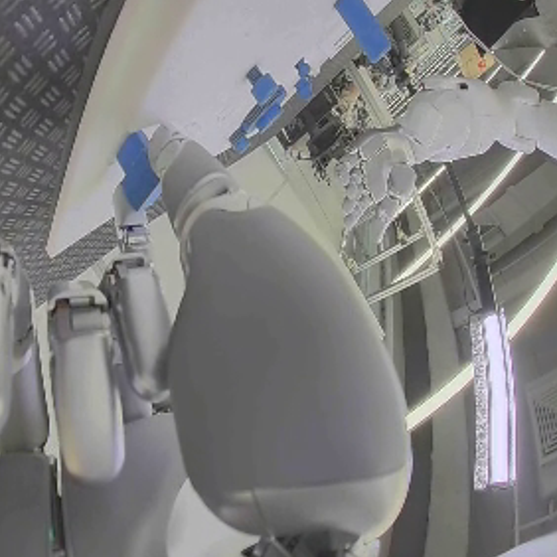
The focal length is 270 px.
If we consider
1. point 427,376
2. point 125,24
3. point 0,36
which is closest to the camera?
point 0,36

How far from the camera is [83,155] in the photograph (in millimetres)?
84

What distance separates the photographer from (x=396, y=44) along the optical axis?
0.723m

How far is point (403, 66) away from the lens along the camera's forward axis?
741 millimetres

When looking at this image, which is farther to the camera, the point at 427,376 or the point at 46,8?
the point at 427,376

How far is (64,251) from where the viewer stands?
0.528ft

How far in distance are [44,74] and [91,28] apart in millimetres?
18

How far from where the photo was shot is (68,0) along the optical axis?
38mm

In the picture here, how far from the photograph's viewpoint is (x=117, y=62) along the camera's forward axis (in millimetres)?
61

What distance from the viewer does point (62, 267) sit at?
0.182 m

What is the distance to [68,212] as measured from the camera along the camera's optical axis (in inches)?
4.36

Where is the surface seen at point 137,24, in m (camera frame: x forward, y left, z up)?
(0.055, 0.037, 0.059)

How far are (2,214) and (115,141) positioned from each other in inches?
2.33

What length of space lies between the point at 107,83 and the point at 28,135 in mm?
33

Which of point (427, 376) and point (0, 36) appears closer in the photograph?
point (0, 36)

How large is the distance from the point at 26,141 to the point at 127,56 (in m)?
0.045

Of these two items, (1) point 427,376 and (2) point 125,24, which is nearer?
(2) point 125,24

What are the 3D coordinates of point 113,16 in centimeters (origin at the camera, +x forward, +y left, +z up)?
(5.3, 4.5, 6.4)

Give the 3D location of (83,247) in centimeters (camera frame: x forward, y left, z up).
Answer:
(19.5, 17.2, 2.0)

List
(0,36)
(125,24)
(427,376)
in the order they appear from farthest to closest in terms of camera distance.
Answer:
(427,376) > (125,24) > (0,36)

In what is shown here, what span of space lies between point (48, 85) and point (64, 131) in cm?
2.5

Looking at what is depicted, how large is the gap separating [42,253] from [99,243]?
101mm

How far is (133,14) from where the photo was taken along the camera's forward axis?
53 millimetres
